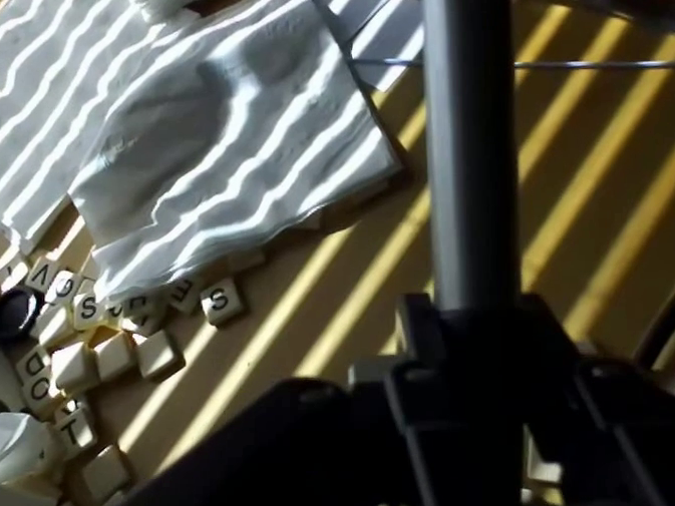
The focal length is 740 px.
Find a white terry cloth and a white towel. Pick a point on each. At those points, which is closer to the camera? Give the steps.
White terry cloth: at (242, 142), depth ≈ 38.1 cm
White towel: at (5, 124), depth ≈ 45.8 cm
Depths: 38.1 < 45.8
Answer: white terry cloth
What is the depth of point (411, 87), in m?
0.36
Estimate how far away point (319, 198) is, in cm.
34.5
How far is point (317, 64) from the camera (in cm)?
38.5
